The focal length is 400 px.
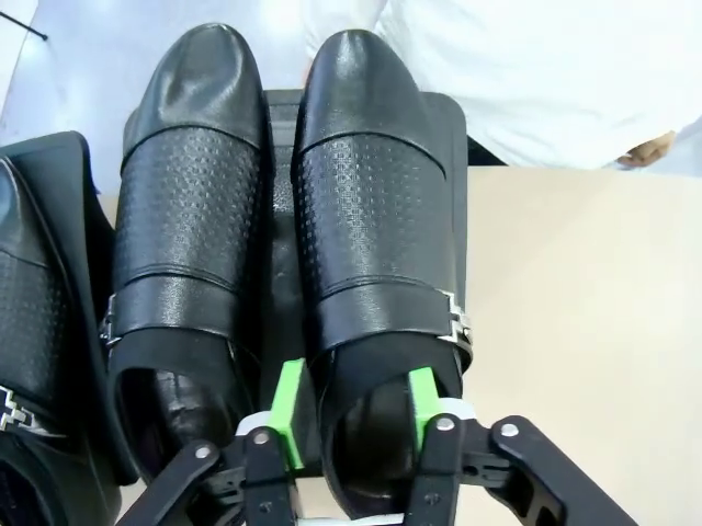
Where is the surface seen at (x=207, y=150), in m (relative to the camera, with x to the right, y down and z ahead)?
(-0.066, -0.055, 0.170)

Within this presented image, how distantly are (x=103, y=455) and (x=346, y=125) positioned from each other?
25.3cm

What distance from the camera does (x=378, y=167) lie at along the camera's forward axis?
0.149 metres

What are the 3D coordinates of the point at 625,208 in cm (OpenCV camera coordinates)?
(31.0, -6.8, 37.1)

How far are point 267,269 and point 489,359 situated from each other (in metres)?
0.222

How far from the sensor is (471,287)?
340 millimetres

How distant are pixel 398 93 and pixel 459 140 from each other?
2.60 inches

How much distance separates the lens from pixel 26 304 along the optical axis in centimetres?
17.3

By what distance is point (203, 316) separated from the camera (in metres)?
0.145

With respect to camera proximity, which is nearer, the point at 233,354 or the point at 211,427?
the point at 233,354

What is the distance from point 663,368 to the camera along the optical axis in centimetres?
36.1

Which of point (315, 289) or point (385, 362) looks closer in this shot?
point (385, 362)

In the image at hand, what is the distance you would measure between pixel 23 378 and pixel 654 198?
60.6cm

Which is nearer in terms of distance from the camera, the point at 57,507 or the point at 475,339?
the point at 57,507

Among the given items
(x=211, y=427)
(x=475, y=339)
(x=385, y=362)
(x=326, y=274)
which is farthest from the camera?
(x=475, y=339)

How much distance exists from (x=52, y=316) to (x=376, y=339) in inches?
7.56

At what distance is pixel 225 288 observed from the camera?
15.5 centimetres

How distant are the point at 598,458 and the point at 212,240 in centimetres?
43.5

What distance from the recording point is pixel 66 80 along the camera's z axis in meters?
1.163

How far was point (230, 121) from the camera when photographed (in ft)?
0.578

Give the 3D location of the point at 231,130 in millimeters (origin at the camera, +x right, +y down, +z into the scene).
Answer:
(-56, -66, 176)

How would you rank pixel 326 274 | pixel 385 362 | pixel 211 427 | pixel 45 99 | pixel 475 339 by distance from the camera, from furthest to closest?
pixel 45 99 → pixel 475 339 → pixel 211 427 → pixel 326 274 → pixel 385 362

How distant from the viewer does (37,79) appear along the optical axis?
1149 millimetres
